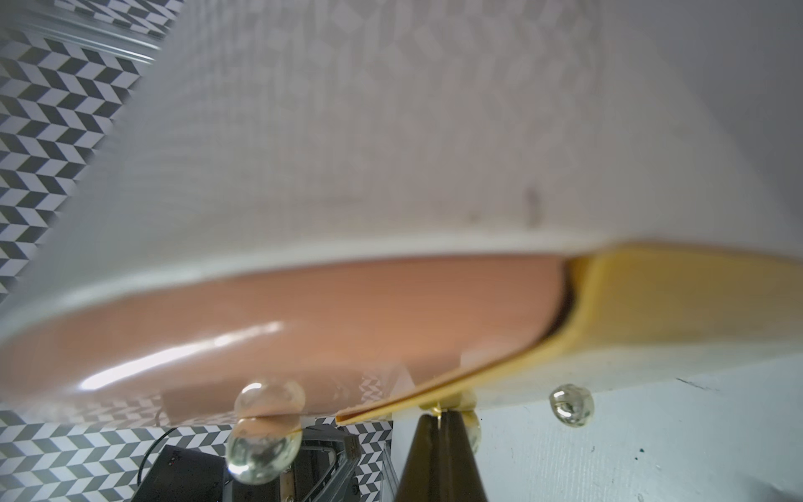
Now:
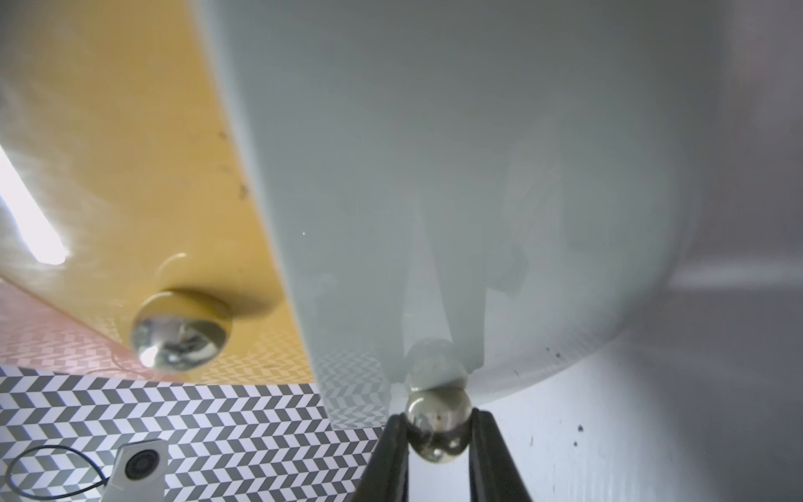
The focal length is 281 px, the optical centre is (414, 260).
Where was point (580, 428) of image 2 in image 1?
[641, 450]
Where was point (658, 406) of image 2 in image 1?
[703, 449]
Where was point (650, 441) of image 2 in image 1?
[695, 465]
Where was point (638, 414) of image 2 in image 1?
[688, 450]
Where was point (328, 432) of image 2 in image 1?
hidden
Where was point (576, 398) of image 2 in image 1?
[641, 432]
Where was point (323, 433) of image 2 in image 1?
hidden
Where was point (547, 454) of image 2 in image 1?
[610, 459]
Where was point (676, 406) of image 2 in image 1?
[714, 452]
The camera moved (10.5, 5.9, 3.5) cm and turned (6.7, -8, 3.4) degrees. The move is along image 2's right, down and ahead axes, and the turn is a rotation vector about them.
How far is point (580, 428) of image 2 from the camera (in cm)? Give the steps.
Same point in image 1: (641, 450)
Lens distortion: small, but non-square pixels can throw off triangulation
Estimated depth ≈ 9.9 cm
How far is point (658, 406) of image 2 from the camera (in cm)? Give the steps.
Same point in image 1: (703, 449)
Lens distortion: small, but non-square pixels can throw off triangulation
Estimated depth ≈ 7.4 cm
